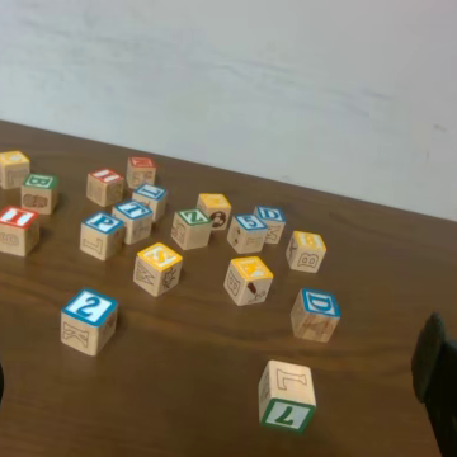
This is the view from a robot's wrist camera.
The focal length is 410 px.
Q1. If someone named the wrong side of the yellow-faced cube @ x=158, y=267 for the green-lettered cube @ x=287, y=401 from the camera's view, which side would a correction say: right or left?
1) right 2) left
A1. 1

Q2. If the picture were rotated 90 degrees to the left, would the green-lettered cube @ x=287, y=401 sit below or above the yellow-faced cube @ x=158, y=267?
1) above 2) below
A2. 1

